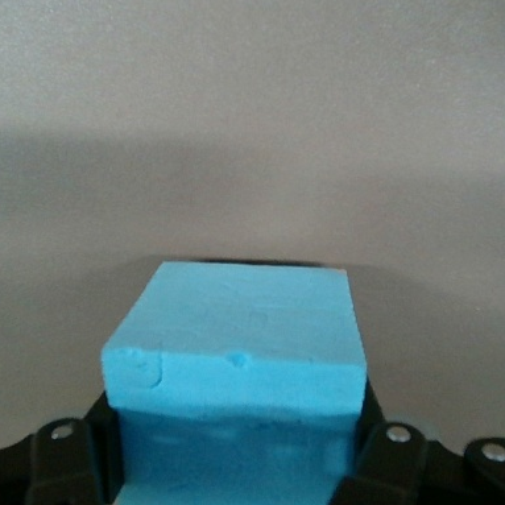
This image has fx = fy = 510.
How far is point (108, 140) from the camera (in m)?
0.18
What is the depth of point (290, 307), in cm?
13.5
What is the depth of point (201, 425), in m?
0.12
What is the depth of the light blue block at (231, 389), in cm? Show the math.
Real size ≈ 5.8 cm
Opposite edges: (106, 389), (364, 389)
Size in the image = 364 − 106 = 258 px
Distance from the camera = focal length × real size / size in the image = 510 × 5.8 / 258 = 11.5 cm
